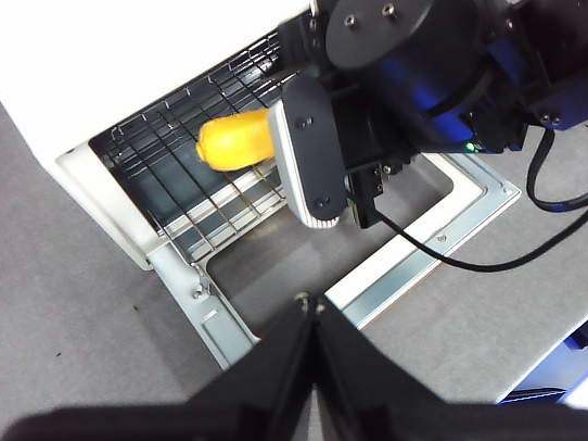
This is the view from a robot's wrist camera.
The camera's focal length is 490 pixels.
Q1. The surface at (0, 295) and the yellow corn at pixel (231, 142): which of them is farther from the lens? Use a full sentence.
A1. Between the surface at (0, 295) and the yellow corn at pixel (231, 142), the greater distance from the camera belongs to the surface at (0, 295).

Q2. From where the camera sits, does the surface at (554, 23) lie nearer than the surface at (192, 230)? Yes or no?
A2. yes

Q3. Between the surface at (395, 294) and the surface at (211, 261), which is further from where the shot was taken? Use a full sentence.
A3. Between the surface at (211, 261) and the surface at (395, 294), the more distant from the lens is the surface at (211, 261).

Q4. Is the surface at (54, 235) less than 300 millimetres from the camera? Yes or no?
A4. no

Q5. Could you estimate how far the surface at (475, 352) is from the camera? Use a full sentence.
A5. In camera coordinates, the surface at (475, 352) has a depth of 407 millimetres.

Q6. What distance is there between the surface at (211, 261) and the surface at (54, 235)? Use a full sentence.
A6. The actual distance between the surface at (211, 261) and the surface at (54, 235) is close to 160 millimetres.

